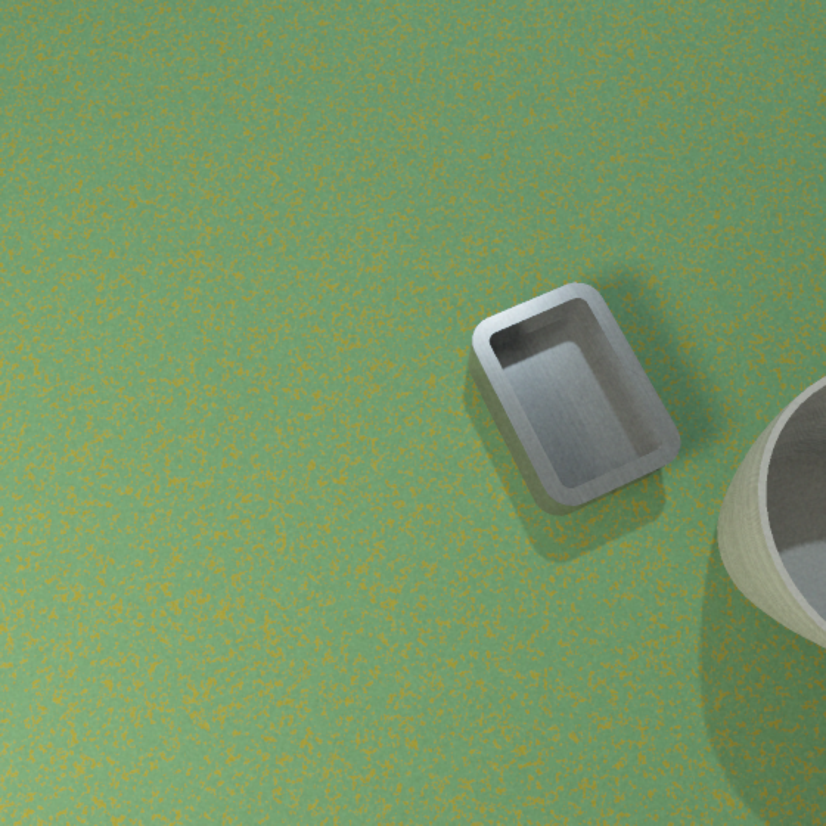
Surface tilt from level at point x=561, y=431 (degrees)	0
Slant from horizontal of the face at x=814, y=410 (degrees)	79
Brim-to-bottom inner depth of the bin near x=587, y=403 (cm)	1.9
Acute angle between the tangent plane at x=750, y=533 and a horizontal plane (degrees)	83
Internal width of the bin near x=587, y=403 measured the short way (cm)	4.3
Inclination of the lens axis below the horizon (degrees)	74
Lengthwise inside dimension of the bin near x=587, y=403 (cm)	6.7
